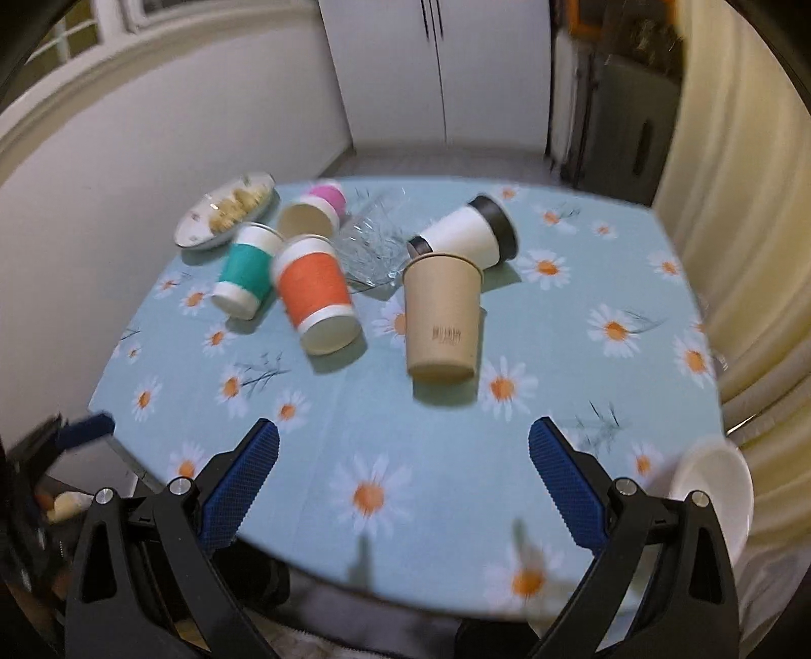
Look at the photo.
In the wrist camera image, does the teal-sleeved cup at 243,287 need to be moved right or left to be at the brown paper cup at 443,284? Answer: right
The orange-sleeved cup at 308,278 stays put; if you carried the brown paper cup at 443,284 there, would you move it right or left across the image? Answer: left
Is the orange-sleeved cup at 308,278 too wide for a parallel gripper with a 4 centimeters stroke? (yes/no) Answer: yes
